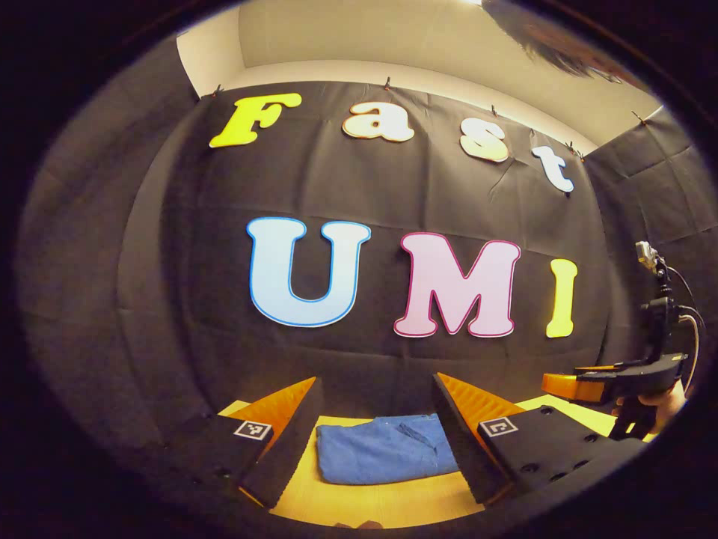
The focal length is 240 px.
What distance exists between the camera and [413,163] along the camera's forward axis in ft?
2.101

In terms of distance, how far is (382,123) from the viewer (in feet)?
2.137

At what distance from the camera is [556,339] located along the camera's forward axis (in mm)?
572

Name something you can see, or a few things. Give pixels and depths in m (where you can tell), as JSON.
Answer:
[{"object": "blue garment", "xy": [381, 448], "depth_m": 0.421}, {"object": "wooden table", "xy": [373, 506]}]

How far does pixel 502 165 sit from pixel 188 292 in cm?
113.9

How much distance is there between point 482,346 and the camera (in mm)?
578

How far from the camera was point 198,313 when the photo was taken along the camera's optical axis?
1.975ft

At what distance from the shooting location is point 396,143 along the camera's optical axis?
645mm

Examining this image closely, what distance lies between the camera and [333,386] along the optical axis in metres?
0.588

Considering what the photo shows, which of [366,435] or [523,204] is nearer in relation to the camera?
[366,435]

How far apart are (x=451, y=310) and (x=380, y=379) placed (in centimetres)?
29.1

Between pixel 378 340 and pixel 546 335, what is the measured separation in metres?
0.563

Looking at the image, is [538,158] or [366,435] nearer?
[366,435]

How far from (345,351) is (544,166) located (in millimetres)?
1031

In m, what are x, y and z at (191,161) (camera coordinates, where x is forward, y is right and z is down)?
(0.636, -0.631, -0.461)

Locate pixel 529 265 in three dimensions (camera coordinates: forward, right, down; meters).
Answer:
(0.596, 0.518, -0.019)

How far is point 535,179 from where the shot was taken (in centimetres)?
63.2
